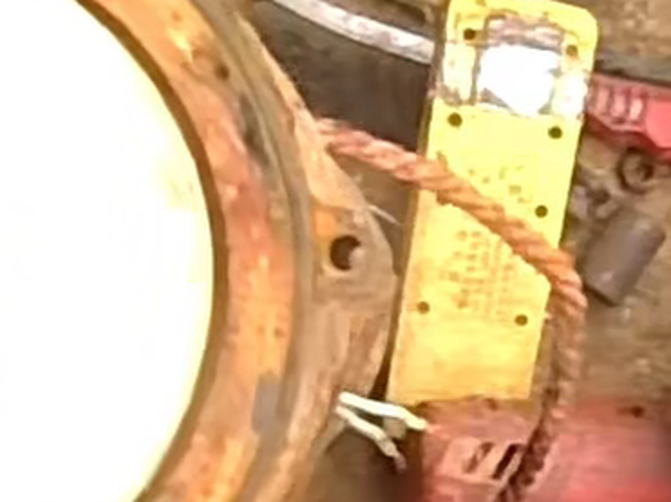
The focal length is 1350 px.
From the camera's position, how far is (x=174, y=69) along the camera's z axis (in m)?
0.226

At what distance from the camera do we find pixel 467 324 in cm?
53.1

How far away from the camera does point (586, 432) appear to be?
0.494 metres

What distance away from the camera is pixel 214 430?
22.4 cm

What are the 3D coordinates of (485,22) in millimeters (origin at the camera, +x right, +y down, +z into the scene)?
(57, -86, 501)

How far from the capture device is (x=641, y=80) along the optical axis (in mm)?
563

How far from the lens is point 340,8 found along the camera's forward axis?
22.55 inches

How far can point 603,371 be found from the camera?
0.562 metres

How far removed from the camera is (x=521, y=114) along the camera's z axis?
0.507m

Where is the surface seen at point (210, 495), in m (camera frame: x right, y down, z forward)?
(-0.020, 0.040, 0.224)

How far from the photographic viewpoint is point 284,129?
227mm
